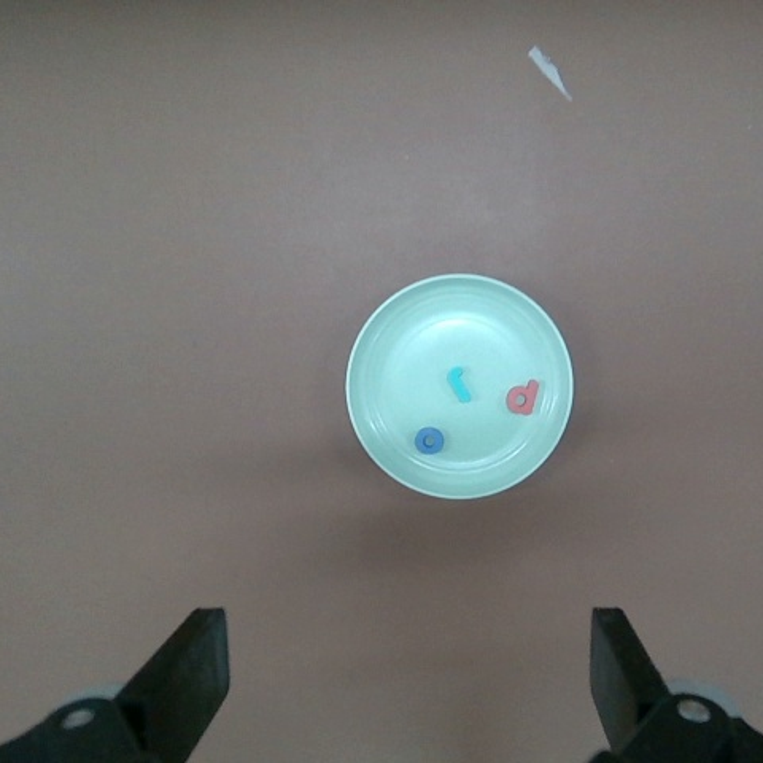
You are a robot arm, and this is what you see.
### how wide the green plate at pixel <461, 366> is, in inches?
The green plate at pixel <461, 366> measures 7.7 inches across.

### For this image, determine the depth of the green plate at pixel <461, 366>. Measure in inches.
From the viewpoint of this photo, the green plate at pixel <461, 366> is 21.8 inches away.

